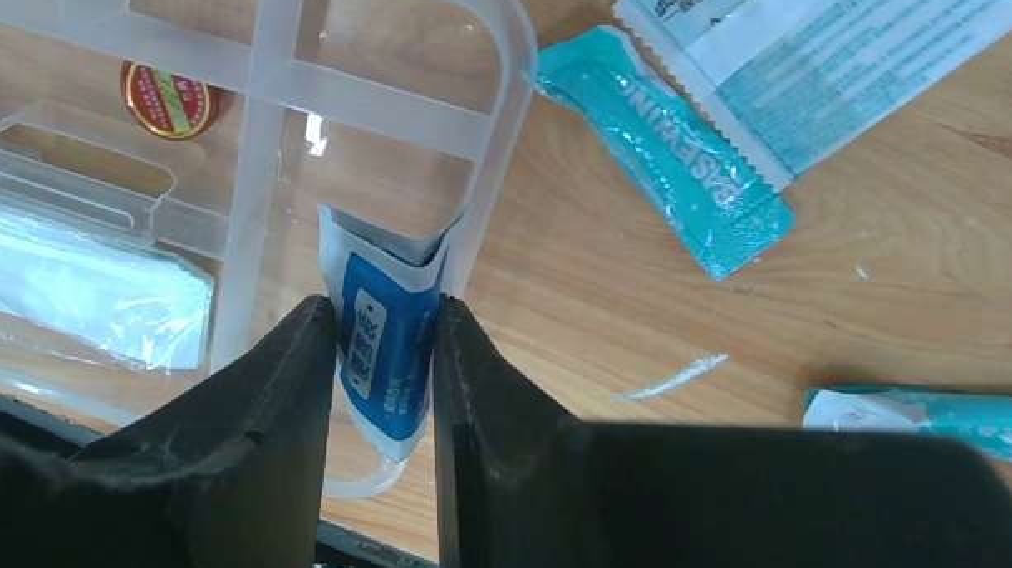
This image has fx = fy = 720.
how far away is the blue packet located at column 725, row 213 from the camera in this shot That's 0.172 m.
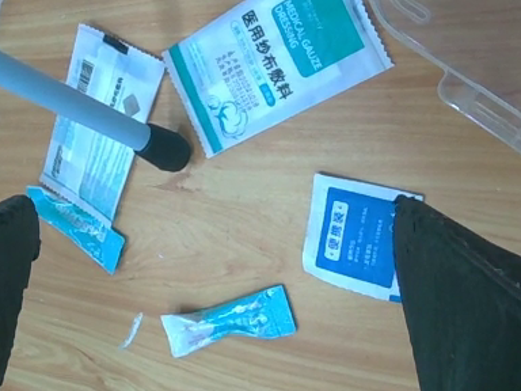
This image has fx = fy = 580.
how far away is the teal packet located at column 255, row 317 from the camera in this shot That's 0.291 m.
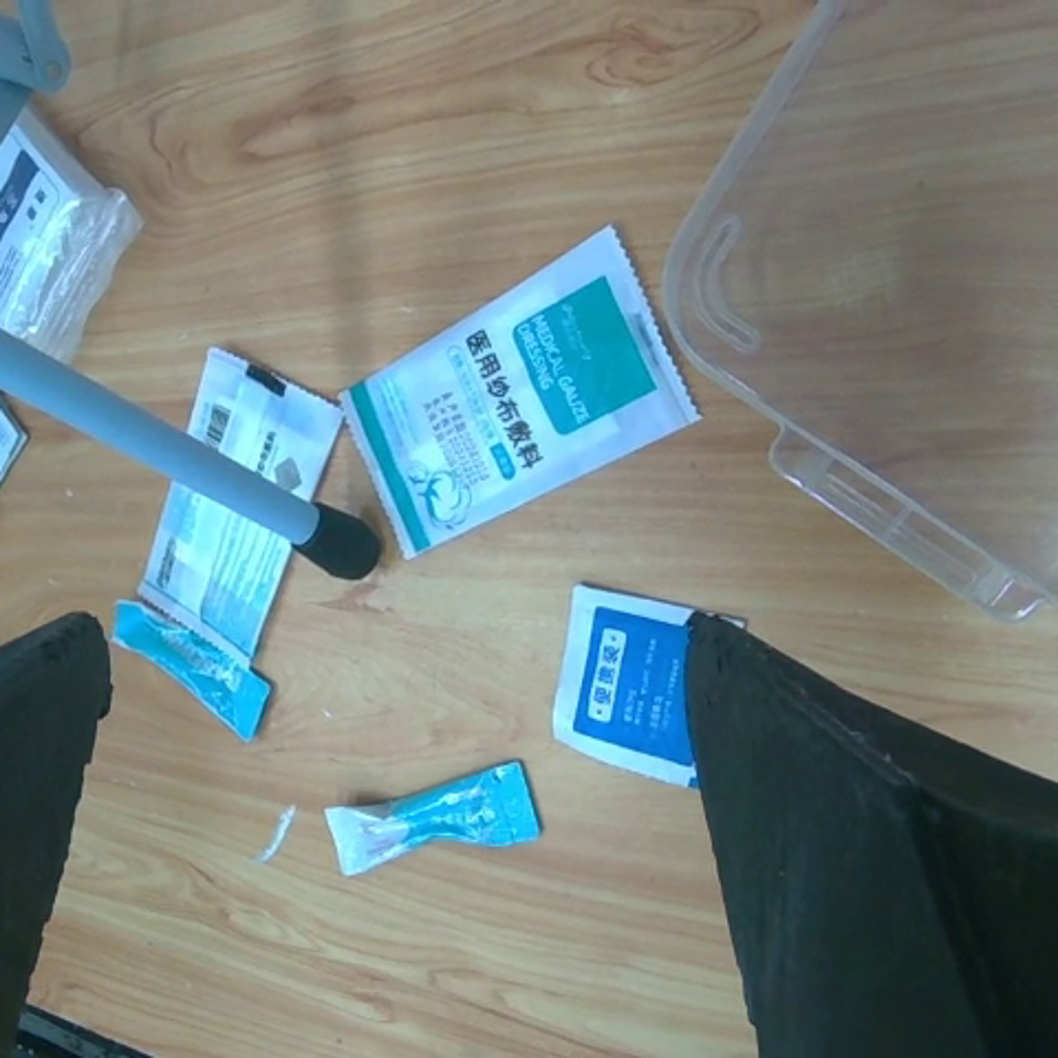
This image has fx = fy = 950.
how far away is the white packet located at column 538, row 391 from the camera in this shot That's 0.277 m.
